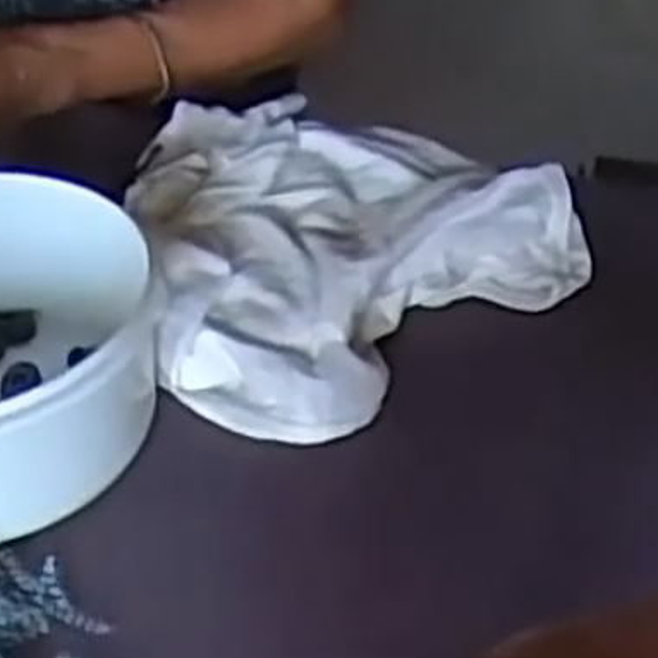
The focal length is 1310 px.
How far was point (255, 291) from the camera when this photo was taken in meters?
0.579

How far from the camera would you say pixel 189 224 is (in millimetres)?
620

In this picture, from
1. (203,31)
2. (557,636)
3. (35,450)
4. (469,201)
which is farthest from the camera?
(203,31)

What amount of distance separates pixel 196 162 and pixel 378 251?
0.440 ft

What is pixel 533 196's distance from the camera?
2.056ft

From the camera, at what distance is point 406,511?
54.2 centimetres

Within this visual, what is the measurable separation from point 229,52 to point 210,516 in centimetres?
37.8

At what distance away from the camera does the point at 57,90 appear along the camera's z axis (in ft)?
2.434

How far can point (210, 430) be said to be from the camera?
1.831 ft

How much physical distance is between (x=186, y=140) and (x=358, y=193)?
100 millimetres

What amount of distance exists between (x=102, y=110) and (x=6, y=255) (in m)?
0.195

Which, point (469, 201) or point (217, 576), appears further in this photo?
point (469, 201)

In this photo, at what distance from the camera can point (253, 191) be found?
0.634 metres

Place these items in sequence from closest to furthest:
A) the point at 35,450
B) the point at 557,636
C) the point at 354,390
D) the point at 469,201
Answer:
1. the point at 557,636
2. the point at 35,450
3. the point at 354,390
4. the point at 469,201

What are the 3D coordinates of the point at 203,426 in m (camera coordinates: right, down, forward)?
(-0.053, 0.041, 0.559)

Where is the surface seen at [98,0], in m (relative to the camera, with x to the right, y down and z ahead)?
(-0.139, -0.197, 0.782)

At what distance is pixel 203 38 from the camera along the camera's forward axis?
785 mm

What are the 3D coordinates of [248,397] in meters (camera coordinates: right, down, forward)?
(-0.034, 0.029, 0.560)

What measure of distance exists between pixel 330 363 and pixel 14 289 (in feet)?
0.506

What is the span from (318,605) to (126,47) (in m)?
0.386

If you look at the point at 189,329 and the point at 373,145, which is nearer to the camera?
the point at 189,329

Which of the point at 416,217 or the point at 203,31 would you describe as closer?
the point at 416,217

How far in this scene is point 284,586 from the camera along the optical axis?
512 millimetres
